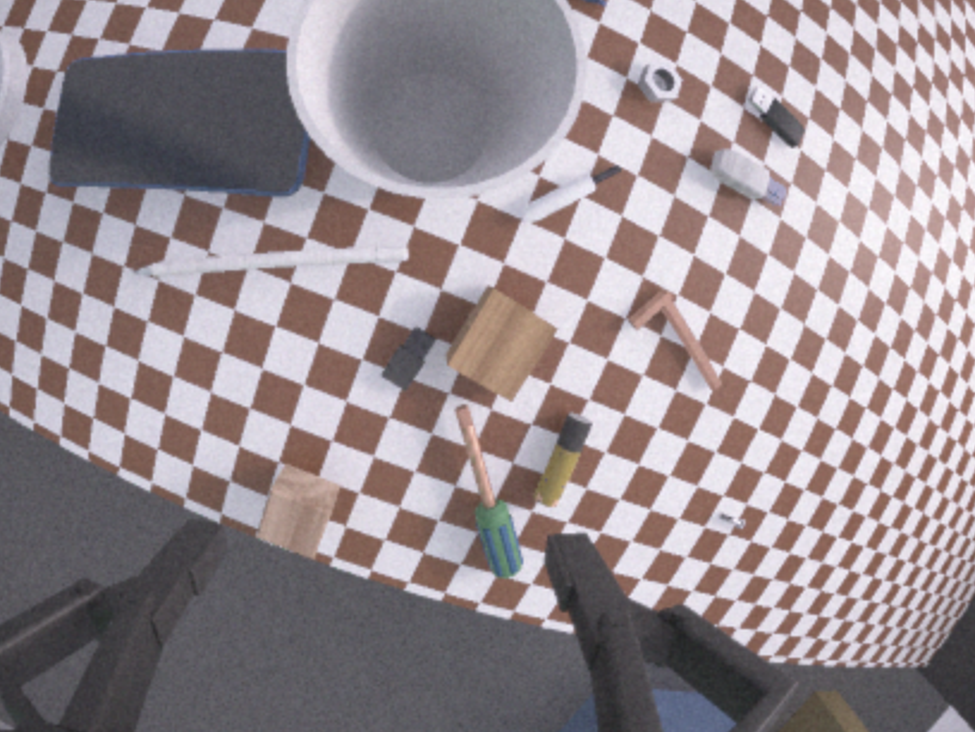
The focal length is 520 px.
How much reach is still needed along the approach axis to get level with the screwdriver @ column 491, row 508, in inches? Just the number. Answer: 4.7
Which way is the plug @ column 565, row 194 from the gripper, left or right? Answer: right
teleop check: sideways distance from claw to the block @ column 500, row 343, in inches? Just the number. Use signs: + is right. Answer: 1.8
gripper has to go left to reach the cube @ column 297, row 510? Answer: yes
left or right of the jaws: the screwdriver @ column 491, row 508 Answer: right
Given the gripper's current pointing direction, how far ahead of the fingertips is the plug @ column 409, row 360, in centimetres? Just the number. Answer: 12.7
